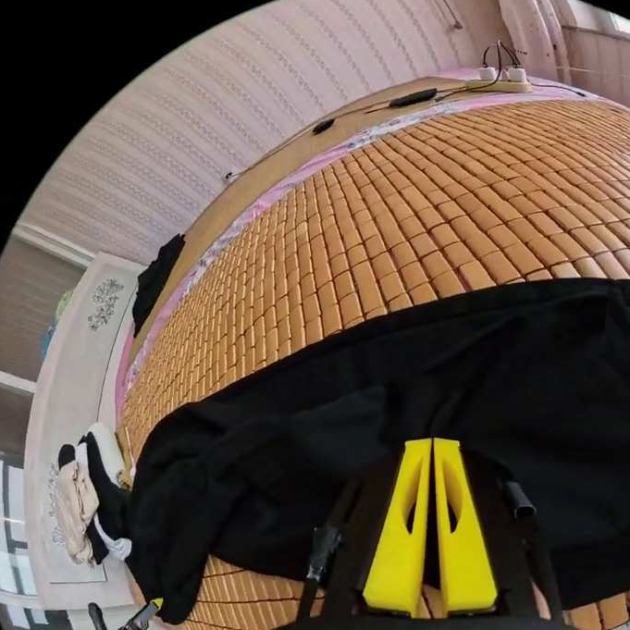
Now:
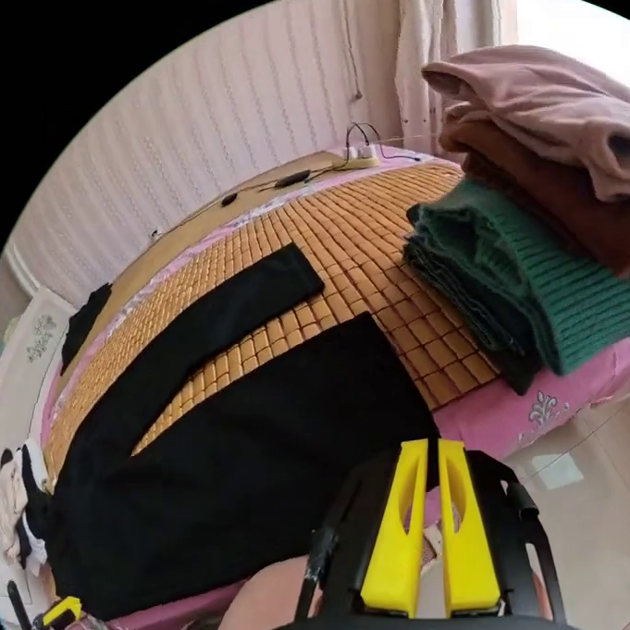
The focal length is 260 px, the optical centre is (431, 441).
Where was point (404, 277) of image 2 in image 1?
out of view
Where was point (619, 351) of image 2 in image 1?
out of view
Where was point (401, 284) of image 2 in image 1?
out of view
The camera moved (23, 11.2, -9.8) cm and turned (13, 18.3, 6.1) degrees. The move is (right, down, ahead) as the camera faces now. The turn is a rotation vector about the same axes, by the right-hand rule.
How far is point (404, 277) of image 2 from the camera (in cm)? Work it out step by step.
In image 1: out of view, so can't triangulate
Estimated depth ≈ 32.5 cm
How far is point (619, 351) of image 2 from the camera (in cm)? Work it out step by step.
In image 1: out of view, so can't triangulate
Estimated depth ≈ 30.7 cm
